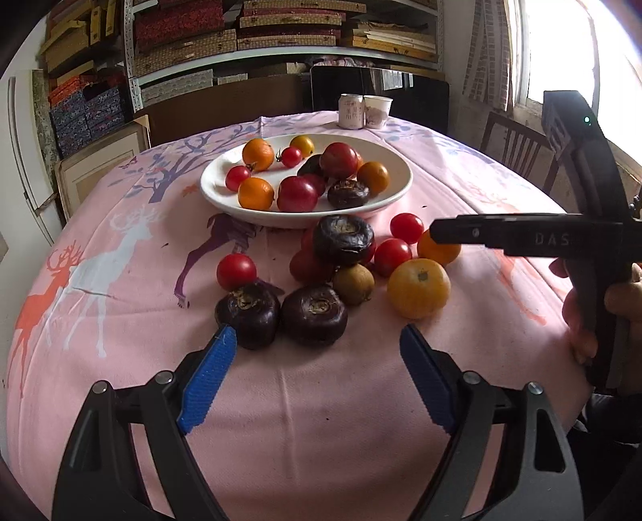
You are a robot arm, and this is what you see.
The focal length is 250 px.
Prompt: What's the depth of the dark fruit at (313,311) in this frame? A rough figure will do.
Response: about 14 cm

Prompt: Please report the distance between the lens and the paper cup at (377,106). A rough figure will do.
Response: about 50 cm

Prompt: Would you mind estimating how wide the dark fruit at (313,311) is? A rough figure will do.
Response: about 4 cm

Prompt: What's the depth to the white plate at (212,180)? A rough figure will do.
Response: about 27 cm

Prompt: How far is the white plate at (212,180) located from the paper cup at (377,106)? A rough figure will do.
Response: about 46 cm

